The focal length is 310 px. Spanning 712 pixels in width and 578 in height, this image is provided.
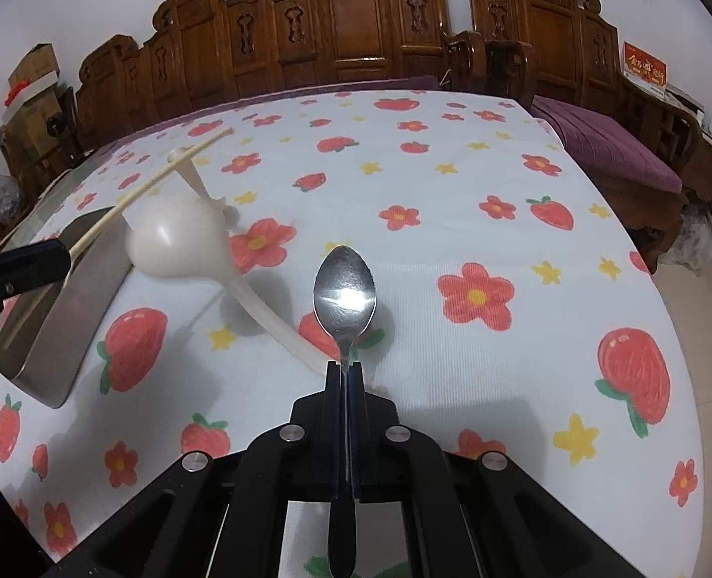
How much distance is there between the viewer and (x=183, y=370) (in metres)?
0.182

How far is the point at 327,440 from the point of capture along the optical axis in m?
0.079

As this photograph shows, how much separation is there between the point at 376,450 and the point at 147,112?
5.915 feet

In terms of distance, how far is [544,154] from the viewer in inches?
13.10

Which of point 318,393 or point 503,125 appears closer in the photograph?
point 318,393

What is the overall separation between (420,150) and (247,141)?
0.266m

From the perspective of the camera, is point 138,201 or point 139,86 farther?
point 139,86

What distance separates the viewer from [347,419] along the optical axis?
0.308ft

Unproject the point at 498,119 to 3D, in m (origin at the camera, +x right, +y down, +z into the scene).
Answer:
(0.235, -0.277, 0.414)

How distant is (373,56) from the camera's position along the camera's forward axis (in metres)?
0.953

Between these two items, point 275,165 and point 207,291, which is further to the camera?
point 275,165

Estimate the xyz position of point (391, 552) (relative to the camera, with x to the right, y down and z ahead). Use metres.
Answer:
(0.019, 0.126, 0.108)

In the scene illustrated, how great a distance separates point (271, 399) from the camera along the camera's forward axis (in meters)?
0.167

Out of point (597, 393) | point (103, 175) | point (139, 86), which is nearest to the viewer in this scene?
point (597, 393)

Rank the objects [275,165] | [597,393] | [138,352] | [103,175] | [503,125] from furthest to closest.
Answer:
[103,175]
[503,125]
[275,165]
[138,352]
[597,393]

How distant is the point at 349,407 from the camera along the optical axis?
9.8 centimetres

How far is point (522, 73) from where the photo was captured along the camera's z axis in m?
0.508

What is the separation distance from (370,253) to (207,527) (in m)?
0.208

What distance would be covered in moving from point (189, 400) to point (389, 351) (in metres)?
0.131

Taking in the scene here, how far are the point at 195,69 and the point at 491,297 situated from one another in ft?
5.089

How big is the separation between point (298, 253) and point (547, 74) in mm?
1327

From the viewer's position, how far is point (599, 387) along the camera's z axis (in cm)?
14.5

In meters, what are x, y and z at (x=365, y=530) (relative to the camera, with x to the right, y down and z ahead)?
(0.006, 0.117, 0.117)
